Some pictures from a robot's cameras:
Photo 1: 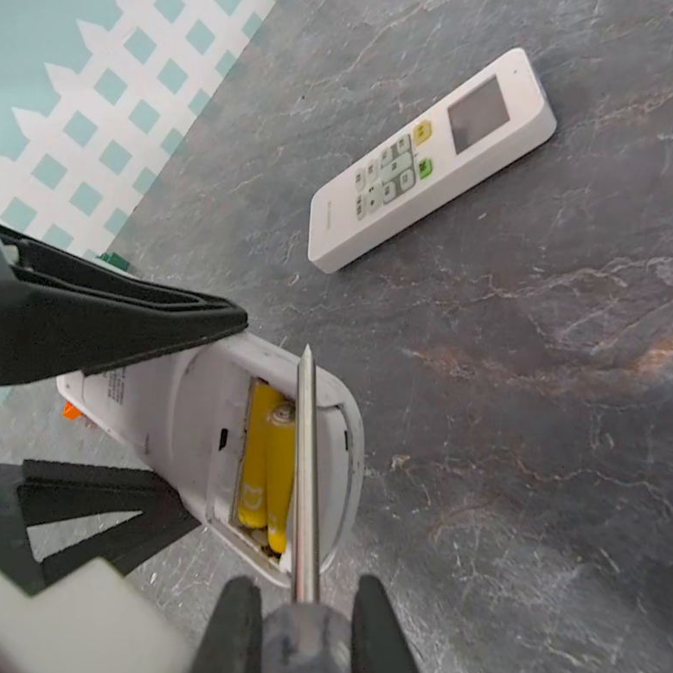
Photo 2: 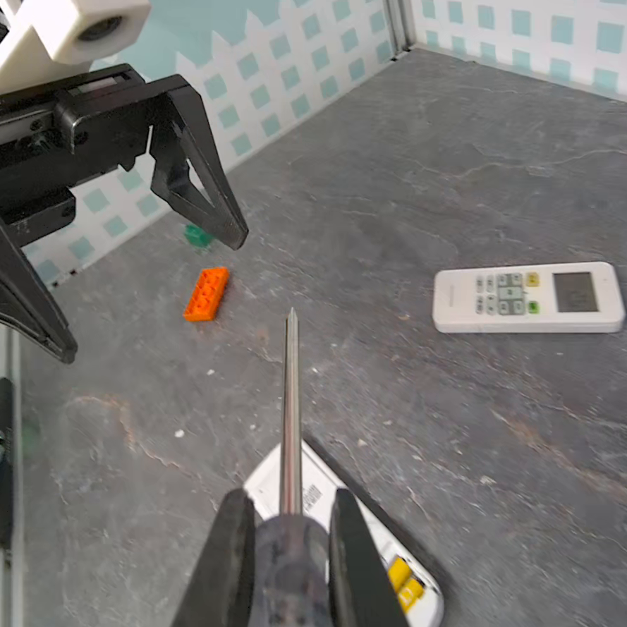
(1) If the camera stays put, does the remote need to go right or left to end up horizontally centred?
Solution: Left.
